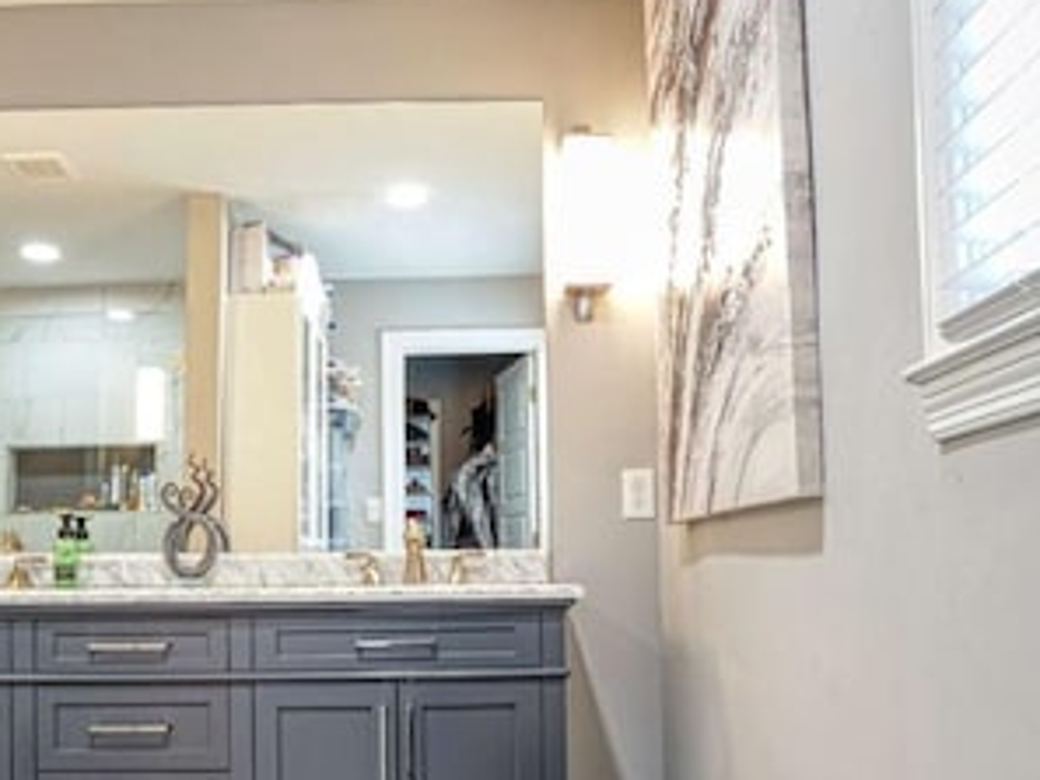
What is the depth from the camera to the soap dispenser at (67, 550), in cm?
268.4
